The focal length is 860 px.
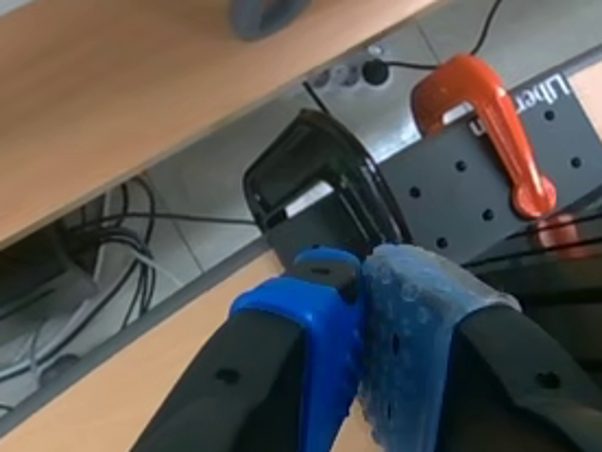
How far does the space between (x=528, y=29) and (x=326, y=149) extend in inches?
36.82

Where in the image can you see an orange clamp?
(491, 125)

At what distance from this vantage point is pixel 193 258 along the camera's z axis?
3.892ft

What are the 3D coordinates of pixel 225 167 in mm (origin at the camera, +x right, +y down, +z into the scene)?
(-105, -81, 1198)

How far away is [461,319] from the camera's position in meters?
0.105

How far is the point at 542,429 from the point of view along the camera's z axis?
0.275 feet

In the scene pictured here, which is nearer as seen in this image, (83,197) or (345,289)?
(345,289)

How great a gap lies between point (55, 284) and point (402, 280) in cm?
55.4

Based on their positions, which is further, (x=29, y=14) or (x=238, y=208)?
(x=238, y=208)

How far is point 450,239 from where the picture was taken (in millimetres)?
464

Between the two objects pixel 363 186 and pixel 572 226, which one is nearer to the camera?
pixel 572 226

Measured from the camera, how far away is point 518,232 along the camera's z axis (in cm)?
46.5

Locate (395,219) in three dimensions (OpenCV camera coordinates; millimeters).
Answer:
(47, -3, 428)

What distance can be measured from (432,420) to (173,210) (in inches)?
42.89

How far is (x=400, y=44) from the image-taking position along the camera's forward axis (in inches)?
49.20

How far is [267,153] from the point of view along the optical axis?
54.4 cm

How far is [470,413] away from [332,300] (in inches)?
0.95

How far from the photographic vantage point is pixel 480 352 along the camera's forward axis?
9.7 centimetres
